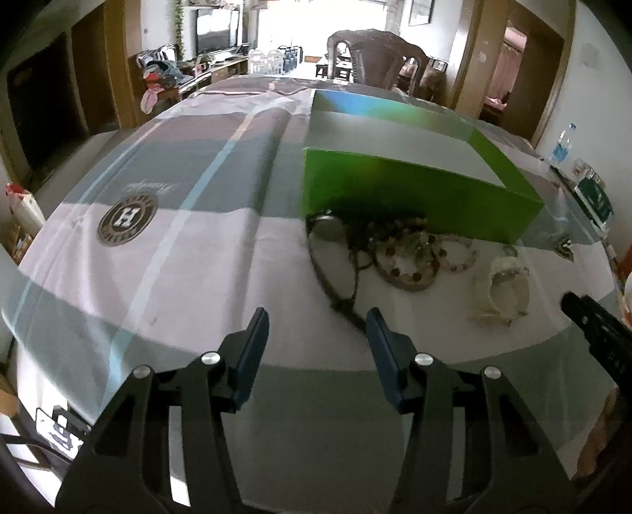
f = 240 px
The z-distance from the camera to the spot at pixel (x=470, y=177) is 0.17 meters.
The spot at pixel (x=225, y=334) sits 0.15 meters from the camera.
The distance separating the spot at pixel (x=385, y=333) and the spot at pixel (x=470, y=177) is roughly 0.17 meters.
